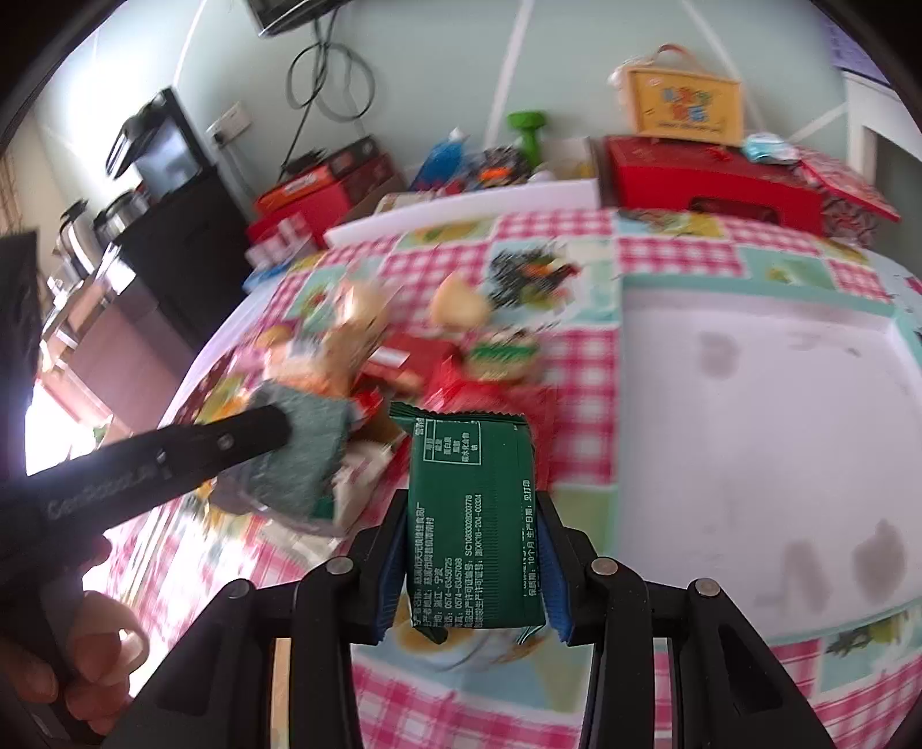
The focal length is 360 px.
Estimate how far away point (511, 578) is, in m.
0.091
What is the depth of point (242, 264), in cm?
64.3
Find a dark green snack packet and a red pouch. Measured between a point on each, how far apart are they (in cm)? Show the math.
Dark green snack packet: at (472, 513), depth ≈ 10.0 cm
Red pouch: at (449, 393), depth ≈ 17.2 cm
Difference across the image ≈ 3.8 cm
Depth difference = 17.2 - 10.0 = 7.2 cm
Straight-line distance = √(difference across the image² + depth difference²) = √(3.8² + 7.2²) = 8.1 cm
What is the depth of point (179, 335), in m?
0.552
